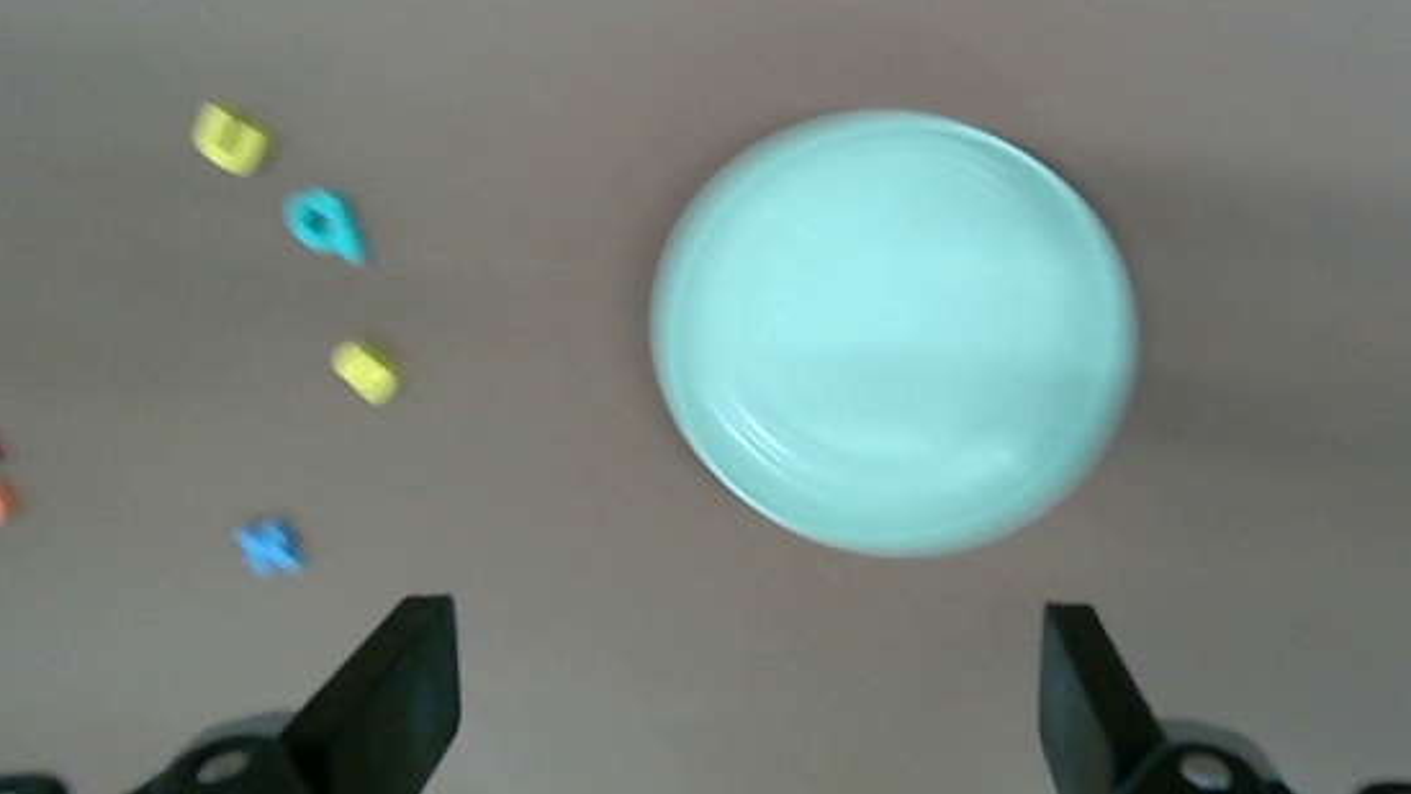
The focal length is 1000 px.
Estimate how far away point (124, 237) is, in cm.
45.0
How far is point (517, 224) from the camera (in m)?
0.439
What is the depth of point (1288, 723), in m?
0.500
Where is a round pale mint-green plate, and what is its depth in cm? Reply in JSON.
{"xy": [895, 312], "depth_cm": 43.9}
